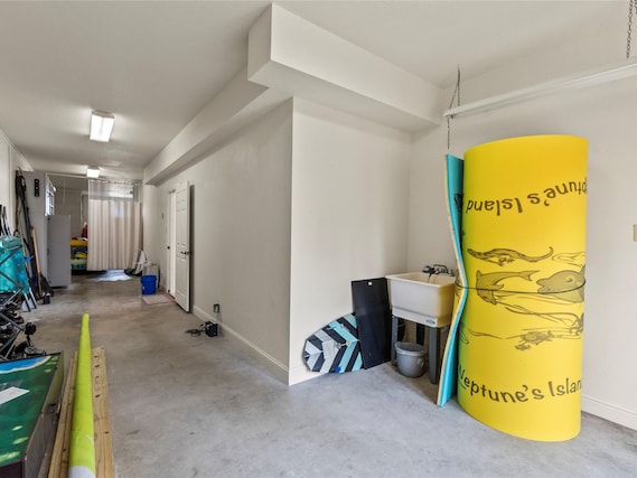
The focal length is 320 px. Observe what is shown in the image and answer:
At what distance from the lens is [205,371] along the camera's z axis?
123 inches

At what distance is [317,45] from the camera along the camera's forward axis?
96.8 inches

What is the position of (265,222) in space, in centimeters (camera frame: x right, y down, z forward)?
(-54, -17, 326)

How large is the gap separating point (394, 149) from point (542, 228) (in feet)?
6.09

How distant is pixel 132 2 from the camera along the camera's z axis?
7.22 feet

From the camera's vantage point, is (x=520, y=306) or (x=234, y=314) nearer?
(x=520, y=306)

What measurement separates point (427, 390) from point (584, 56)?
9.74ft

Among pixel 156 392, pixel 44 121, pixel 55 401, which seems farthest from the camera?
pixel 44 121

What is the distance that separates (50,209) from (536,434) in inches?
387

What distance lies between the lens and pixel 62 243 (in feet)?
22.9

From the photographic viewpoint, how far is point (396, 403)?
2.61 metres

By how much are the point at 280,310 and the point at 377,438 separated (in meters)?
1.34

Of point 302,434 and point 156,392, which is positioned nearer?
point 302,434

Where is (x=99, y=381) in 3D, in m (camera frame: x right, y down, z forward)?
(-1.94, 1.26, 2.81)

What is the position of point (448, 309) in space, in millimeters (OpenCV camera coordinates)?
(1169, 636, 2932)

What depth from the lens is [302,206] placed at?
2.96 meters

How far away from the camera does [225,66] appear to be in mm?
3085

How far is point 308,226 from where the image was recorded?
3.00 metres

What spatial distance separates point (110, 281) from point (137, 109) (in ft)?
18.8

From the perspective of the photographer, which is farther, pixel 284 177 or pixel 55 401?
pixel 284 177

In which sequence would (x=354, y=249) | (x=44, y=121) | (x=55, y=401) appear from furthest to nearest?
(x=44, y=121)
(x=354, y=249)
(x=55, y=401)

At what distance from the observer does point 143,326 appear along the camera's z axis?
450 centimetres

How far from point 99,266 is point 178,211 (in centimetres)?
549
